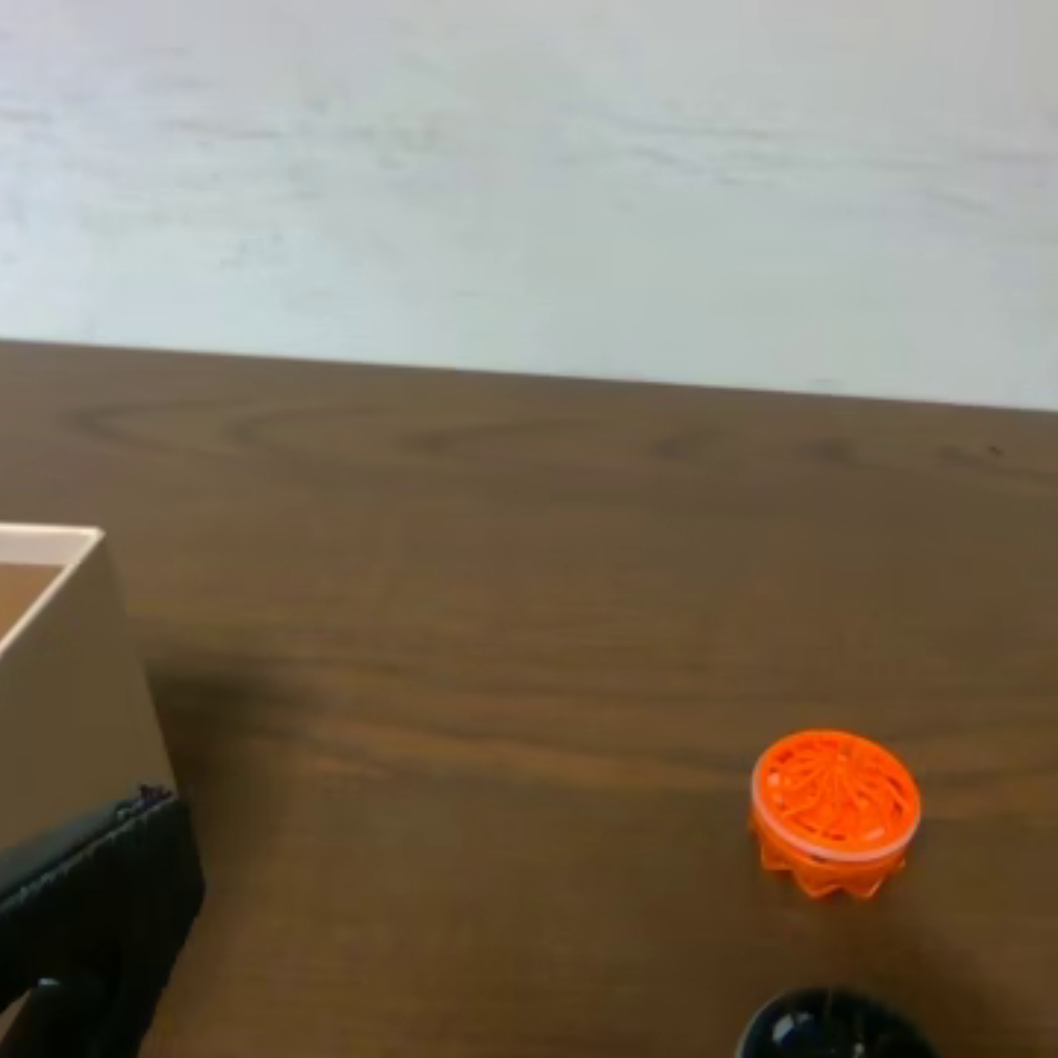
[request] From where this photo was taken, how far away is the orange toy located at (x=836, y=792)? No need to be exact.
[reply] 12 inches
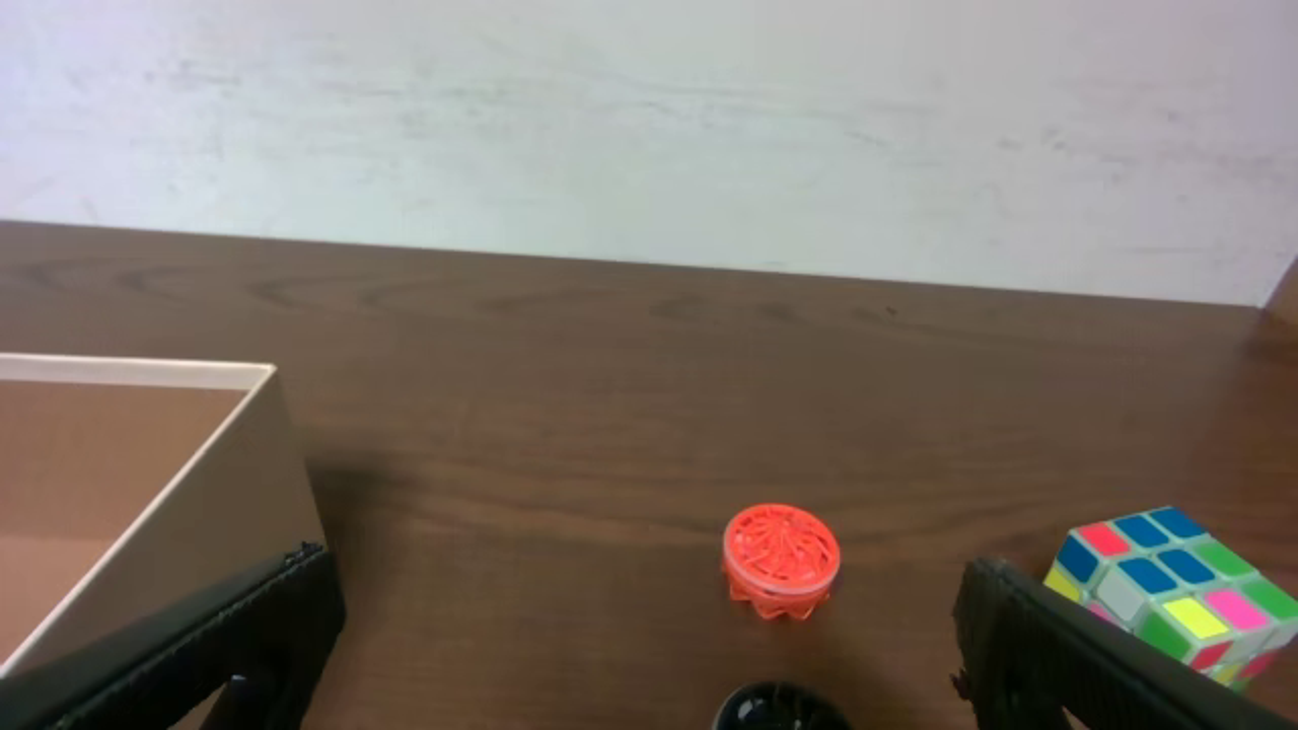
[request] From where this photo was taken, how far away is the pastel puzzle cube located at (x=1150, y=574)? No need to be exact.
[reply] 10 inches
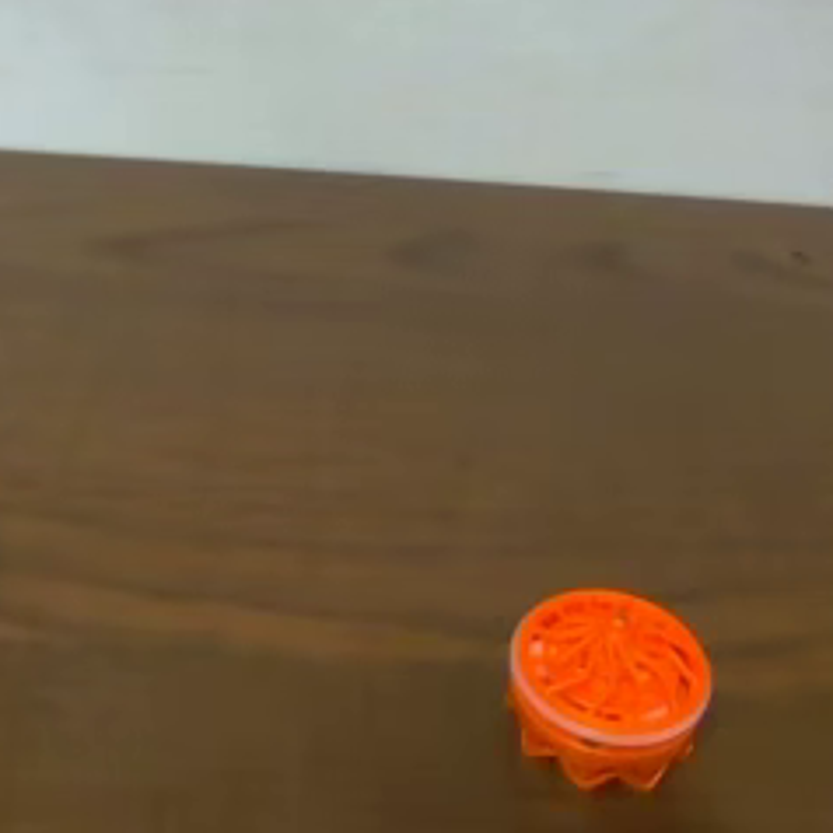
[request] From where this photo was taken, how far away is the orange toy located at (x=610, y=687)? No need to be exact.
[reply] 11 inches
